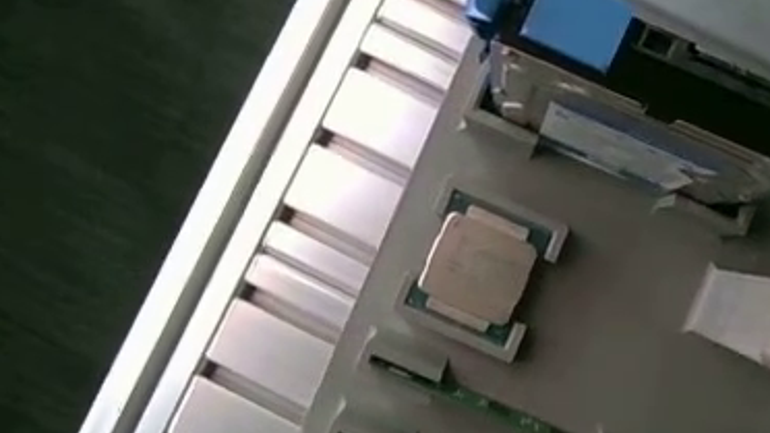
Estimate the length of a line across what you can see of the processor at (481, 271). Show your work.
Actual span: about 6.2 cm
Edge pixels: (454, 338), (509, 206)
Span in the image = sqrt((509 - 454)^2 + (338 - 206)^2) = 143 px
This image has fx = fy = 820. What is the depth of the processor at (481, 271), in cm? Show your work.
Distance from the camera = focal length * actual span / span in the image = 820 * 6.2 / 143 = 35.6 cm
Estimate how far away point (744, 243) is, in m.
0.369
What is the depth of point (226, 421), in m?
0.373
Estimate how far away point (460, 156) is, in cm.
37.2
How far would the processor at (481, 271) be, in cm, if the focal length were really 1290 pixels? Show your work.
Distance from the camera = focal length * actual span / span in the image = 1290 * 6.2 / 143 = 55.9 cm
